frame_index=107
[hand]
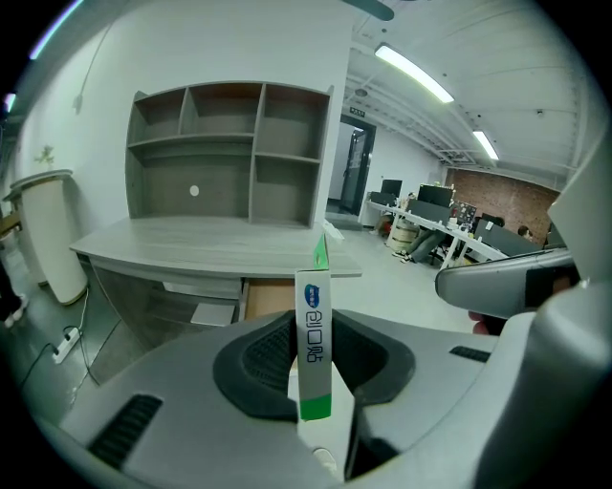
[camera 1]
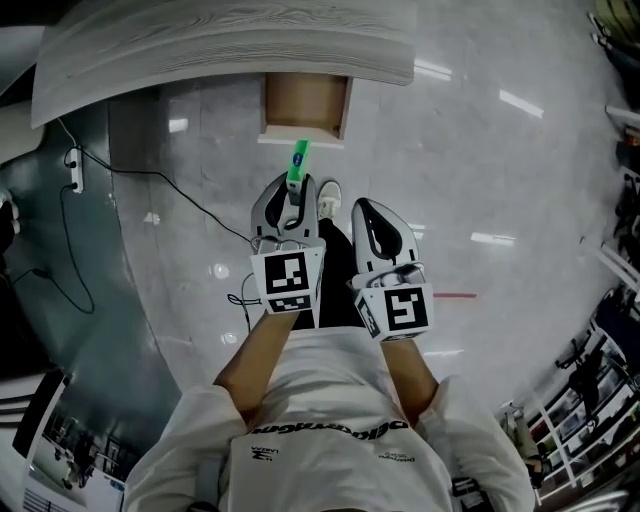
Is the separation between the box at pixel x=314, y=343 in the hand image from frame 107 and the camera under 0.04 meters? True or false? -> False
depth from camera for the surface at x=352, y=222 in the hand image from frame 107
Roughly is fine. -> 3.49 meters
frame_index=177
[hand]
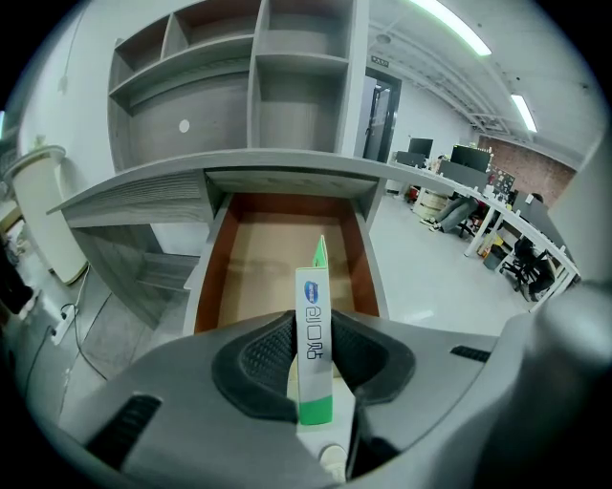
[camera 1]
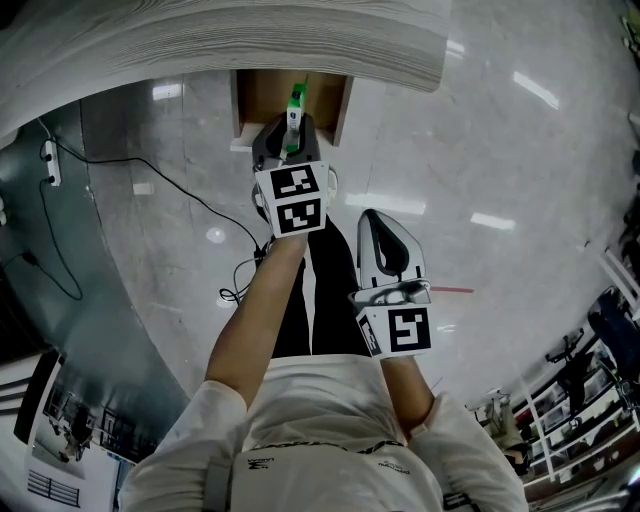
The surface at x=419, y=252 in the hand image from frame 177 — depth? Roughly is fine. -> 1.25 meters
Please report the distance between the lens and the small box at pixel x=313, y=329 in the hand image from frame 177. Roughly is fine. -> 0.10 meters
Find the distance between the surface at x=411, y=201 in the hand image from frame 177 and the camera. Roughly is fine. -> 2.73 meters
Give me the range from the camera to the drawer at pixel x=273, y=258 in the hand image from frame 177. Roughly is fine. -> 0.21 meters
